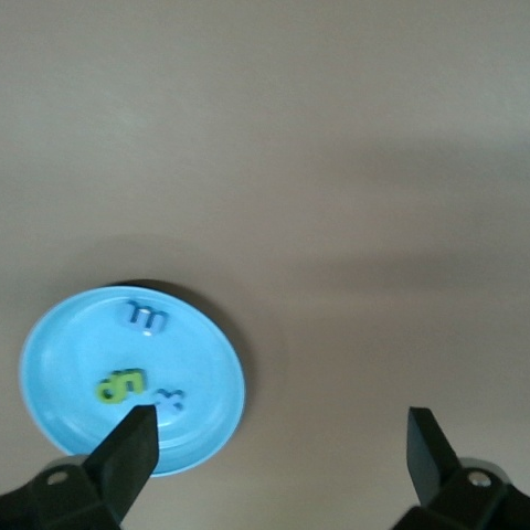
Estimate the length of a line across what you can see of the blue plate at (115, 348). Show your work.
Actual size ~ 19.8 cm
Opposite edges: (23, 348), (243, 406)
Size in the image = sqrt((243 - 23)**2 + (406 - 348)**2) = 228 px
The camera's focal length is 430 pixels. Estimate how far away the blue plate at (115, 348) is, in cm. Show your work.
Depth = focal length * actual size / size in the image = 430 * 19.8 / 228 = 37.3 cm
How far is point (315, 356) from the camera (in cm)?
41.4
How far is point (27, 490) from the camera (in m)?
0.101
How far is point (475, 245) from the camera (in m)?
0.390
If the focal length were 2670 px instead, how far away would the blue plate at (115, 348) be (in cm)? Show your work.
Depth = focal length * actual size / size in the image = 2670 * 19.8 / 228 = 231.9 cm
